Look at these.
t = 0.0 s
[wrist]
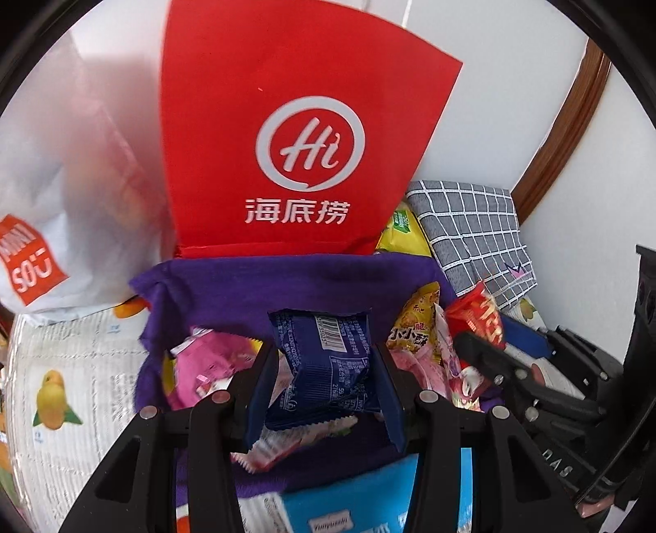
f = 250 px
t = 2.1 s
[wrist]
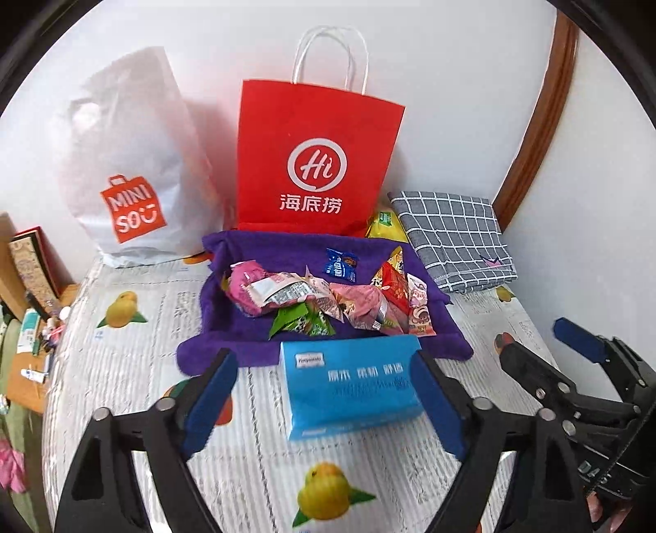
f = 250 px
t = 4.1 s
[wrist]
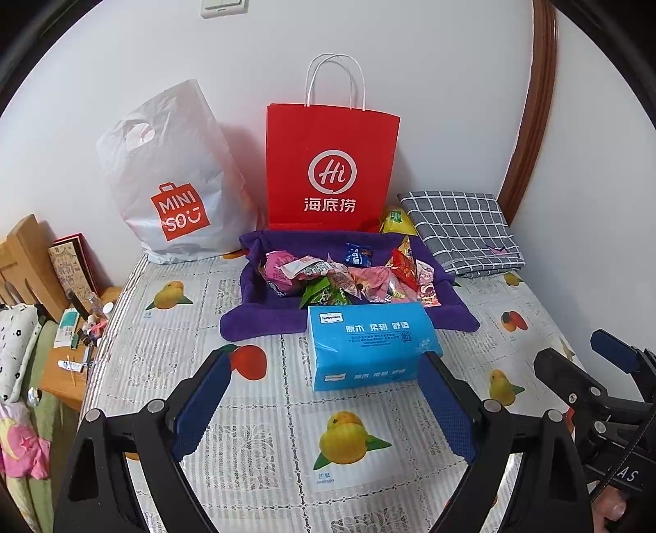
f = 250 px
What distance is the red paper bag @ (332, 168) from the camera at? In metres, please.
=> 0.399
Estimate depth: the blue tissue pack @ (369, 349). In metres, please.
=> 0.263
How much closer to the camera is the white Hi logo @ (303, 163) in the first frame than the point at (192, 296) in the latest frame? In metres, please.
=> 0.192
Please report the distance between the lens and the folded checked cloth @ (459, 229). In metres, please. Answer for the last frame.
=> 0.529
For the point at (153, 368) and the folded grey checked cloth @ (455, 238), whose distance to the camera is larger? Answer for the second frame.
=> folded grey checked cloth @ (455, 238)
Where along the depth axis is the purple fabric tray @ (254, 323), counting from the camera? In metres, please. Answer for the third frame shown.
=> 0.319
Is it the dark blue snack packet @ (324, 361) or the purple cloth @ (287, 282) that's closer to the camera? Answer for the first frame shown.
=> dark blue snack packet
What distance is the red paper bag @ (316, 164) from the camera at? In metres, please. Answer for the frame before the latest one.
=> 0.327
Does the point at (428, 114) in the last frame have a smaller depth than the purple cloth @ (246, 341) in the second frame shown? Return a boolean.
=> false
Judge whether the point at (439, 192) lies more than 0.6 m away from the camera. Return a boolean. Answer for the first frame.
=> false
